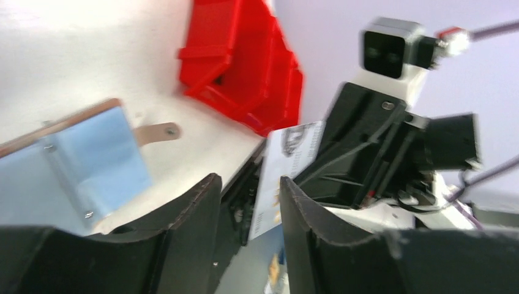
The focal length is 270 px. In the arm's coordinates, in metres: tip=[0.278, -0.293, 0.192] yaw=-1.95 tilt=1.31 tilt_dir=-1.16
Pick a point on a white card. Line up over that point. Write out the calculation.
White card: at (287, 160)
Going straight down, the gripper lands at: (54, 159)
Gap right in the picture ≈ 0.035 m
Gap up in the picture ≈ 0.006 m
Picture right, in the arm's axes = (cos(yaw), sin(yaw)) = (cos(-1.95), sin(-1.95)) = (-0.370, -0.929)
Picture up, in the arm's axes = (-sin(yaw), cos(yaw)) = (0.929, -0.370)
Move = gap right × picture right + gap up × picture up = 0.035 × (-0.370, -0.929) + 0.006 × (0.929, -0.370) = (-0.007, -0.035) m
Goal = tip + move = (0.278, -0.293) + (-0.007, -0.035) = (0.271, -0.328) m
Length of the move = √((-0.007)² + (-0.035)²) = 0.036 m
Lined up before moving (within 0.02 m)? 0.036 ≥ 0.02, so no
